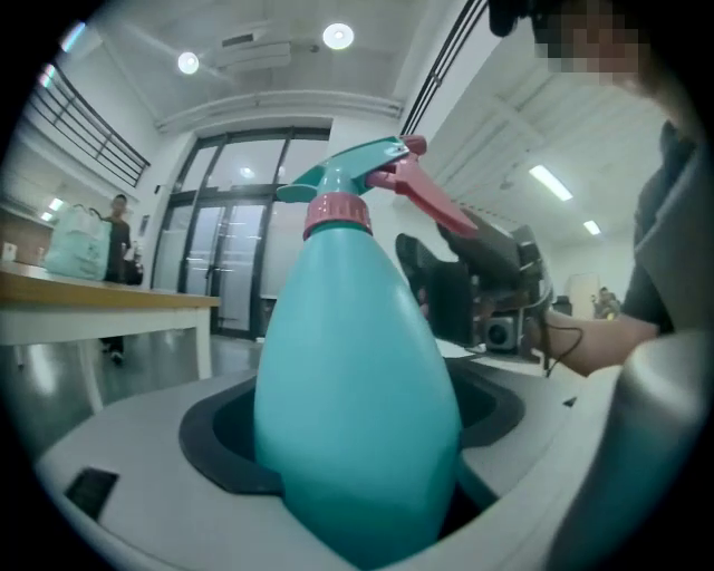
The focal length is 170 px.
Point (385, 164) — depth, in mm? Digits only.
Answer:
106
